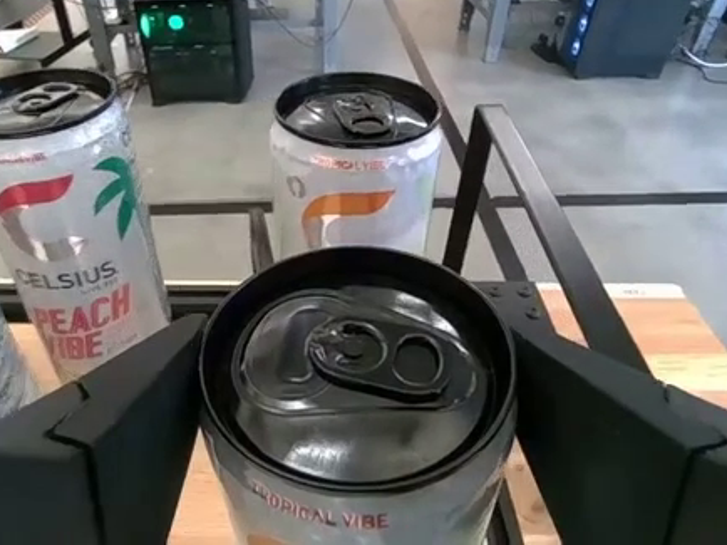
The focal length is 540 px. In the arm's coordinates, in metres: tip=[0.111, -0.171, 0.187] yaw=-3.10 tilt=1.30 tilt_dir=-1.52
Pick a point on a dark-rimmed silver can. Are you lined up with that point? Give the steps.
Dark-rimmed silver can: pixel (357, 363)
Spot straight below the gripper: (358, 337)
Error right in the picture ≈ -0.002 m
Error up in the picture ≈ -0.015 m
Picture right, in the arm's axes = (cos(yaw), sin(yaw)) = (cos(-3.10), sin(-3.10)) = (-0.999, -0.042)
Picture up, in the arm's axes = (-sin(yaw), cos(yaw)) = (0.042, -0.999)
Move = error right * picture right + error up * picture up = -0.002 * (-0.999, -0.042) + (-0.015) * (0.042, -0.999) = (0.001, 0.015) m
New position = tip + move = (0.111, -0.171) + (0.001, 0.015) = (0.112, -0.156) m
Distance to move = sqrt(0.001^2 + 0.015^2) = 0.015 m
Lined up (within 0.02 m)? 0.015 < 0.02, so yes
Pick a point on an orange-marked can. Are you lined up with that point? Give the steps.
Orange-marked can: pixel (357, 143)
Spot straight below the gripper: (358, 337)
Error right in the picture ≈ 0.005 m
Error up in the picture ≈ 0.070 m
Picture right, in the arm's axes = (cos(yaw), sin(yaw)) = (cos(-3.10), sin(-3.10)) = (-0.999, -0.042)
Picture up, in the arm's axes = (-sin(yaw), cos(yaw)) = (0.042, -0.999)
Move = error right * picture right + error up * picture up = 0.005 * (-0.999, -0.042) + 0.070 * (0.042, -0.999) = (-0.002, -0.070) m
New position = tip + move = (0.111, -0.171) + (-0.002, -0.070) = (0.109, -0.241) m
Distance to move = sqrt((-0.002)^2 + (-0.070)^2) = 0.070 m
Lined up (within 0.02 m)? 0.070 >= 0.02, so no
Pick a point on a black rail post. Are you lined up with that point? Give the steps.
Black rail post: pixel (471, 175)
Spot straight below the gripper: (358, 337)
Error right in the picture ≈ 0.063 m
Error up in the picture ≈ 0.139 m
Picture right, in the arm's axes = (cos(yaw), sin(yaw)) = (cos(-3.10), sin(-3.10)) = (-0.999, -0.042)
Picture up, in the arm's axes = (-sin(yaw), cos(yaw)) = (0.042, -0.999)
Move = error right * picture right + error up * picture up = 0.063 * (-0.999, -0.042) + 0.139 * (0.042, -0.999) = (-0.057, -0.142) m
New position = tip + move = (0.111, -0.171) + (-0.057, -0.142) = (0.054, -0.313) m
Distance to move = sqrt((-0.057)^2 + (-0.142)^2) = 0.153 m
Lined up (within 0.02 m)? 0.153 >= 0.02, so no
